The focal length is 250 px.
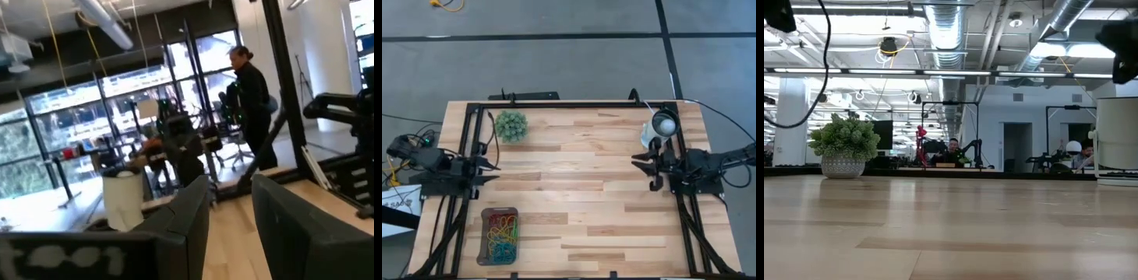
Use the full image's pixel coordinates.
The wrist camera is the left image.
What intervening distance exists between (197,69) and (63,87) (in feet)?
7.584

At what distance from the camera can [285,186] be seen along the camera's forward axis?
787 mm

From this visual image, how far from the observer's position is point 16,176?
4.569 metres

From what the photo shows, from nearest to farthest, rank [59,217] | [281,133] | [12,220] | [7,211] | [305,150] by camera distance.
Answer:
[305,150] < [281,133] < [59,217] < [12,220] < [7,211]

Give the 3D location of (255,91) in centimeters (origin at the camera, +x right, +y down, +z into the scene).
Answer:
(70.5, -49.5, 251.5)

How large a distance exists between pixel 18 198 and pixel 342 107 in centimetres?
518.8

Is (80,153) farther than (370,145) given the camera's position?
Yes

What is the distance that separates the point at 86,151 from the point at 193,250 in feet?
15.244

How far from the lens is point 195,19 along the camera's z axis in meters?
4.321

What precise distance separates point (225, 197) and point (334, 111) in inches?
20.50

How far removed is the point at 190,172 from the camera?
766 millimetres

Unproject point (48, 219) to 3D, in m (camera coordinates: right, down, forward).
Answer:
(-1.907, 1.110, 3.652)

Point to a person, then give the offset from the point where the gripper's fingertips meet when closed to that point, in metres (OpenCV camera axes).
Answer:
(253, 101), offset (0.663, -0.413, 2.419)

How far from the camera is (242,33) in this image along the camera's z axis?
412.8 cm

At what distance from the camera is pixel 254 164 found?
801mm

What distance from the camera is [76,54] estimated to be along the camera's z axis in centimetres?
446.1

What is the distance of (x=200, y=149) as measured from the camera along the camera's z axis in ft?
2.012

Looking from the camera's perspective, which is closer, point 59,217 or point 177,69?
point 59,217
